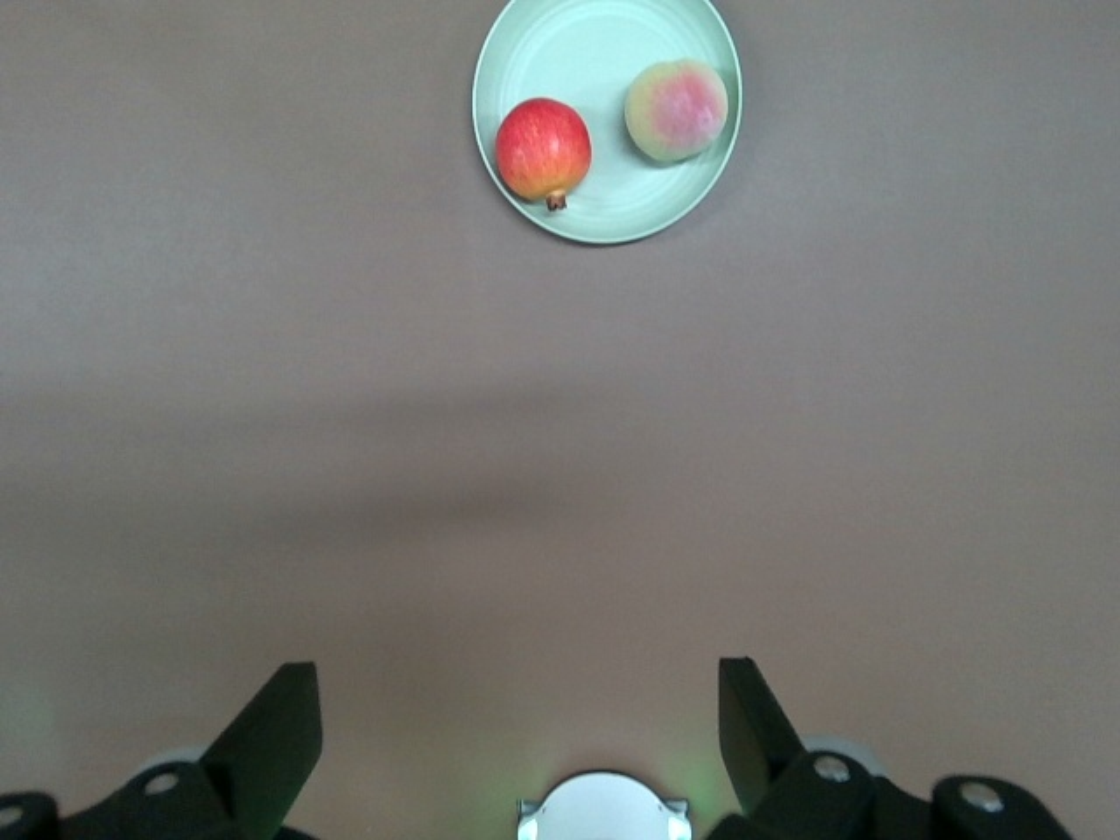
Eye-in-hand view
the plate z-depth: 571 millimetres
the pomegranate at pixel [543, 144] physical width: 80 millimetres
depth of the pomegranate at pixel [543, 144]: 530 millimetres
